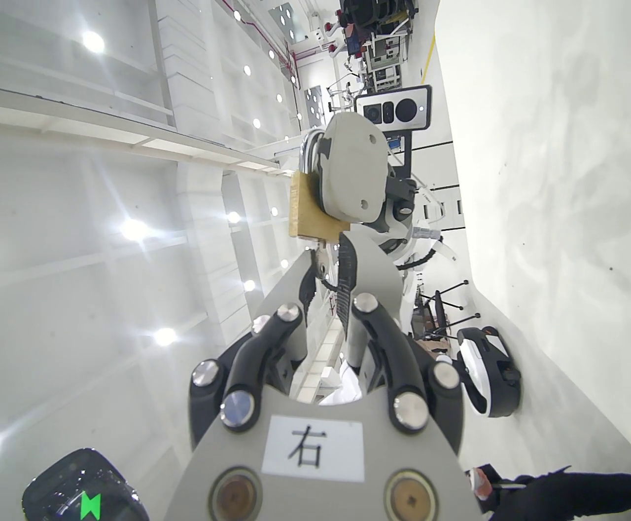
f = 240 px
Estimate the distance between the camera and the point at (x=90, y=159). approximately 2.34 m
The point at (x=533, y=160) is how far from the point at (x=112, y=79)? approximately 4.22 m
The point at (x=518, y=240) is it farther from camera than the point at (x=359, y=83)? no
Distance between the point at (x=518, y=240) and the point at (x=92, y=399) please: approximately 3.69 m
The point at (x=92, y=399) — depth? approximately 2.16 m
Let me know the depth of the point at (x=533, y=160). approximately 0.26 m
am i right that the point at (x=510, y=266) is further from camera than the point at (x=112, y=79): no
